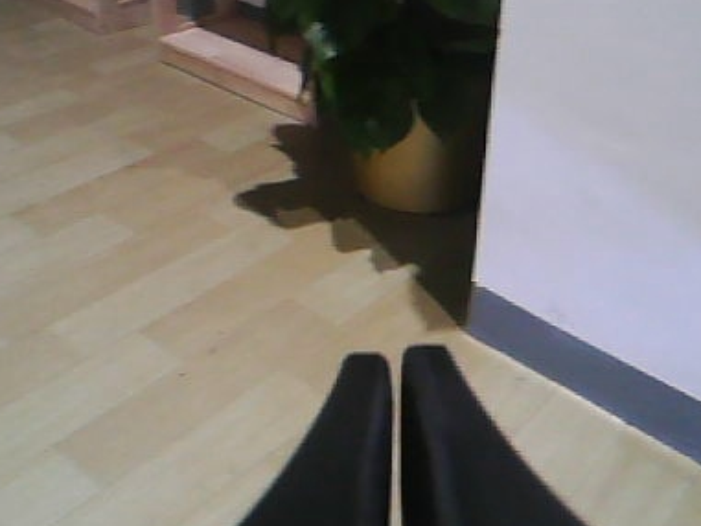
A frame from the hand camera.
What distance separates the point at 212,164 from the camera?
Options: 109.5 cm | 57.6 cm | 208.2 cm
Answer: 208.2 cm
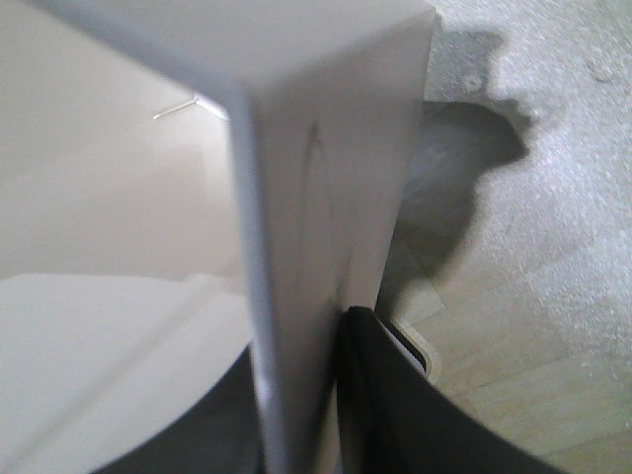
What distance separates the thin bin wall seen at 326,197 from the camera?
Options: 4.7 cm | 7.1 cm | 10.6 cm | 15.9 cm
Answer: 10.6 cm
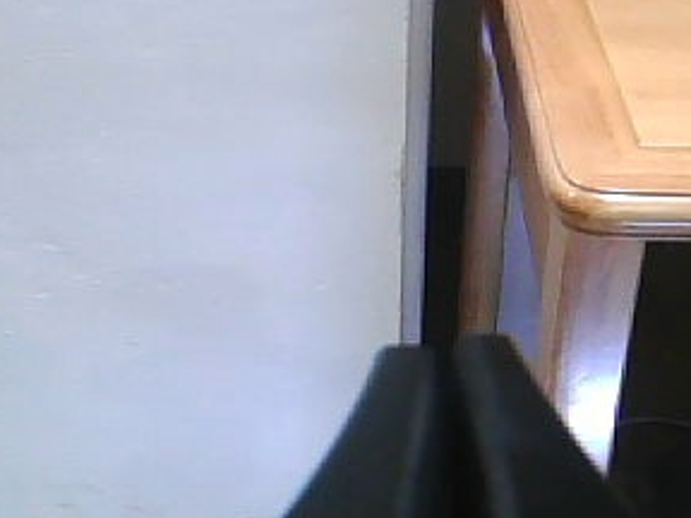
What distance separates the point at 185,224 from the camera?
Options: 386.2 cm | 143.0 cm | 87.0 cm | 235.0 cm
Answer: 87.0 cm
